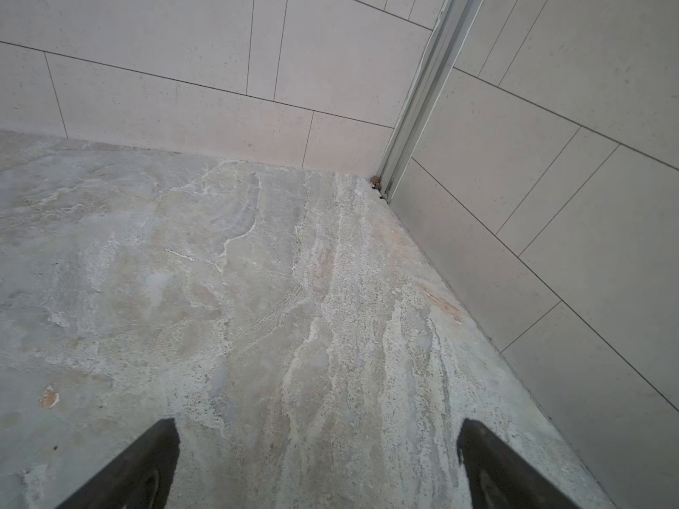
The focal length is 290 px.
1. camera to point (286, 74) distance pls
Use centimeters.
37.4
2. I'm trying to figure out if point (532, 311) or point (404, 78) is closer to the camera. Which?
point (532, 311)
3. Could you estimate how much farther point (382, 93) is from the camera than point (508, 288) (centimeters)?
8.7
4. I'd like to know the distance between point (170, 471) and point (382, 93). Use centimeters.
45.3
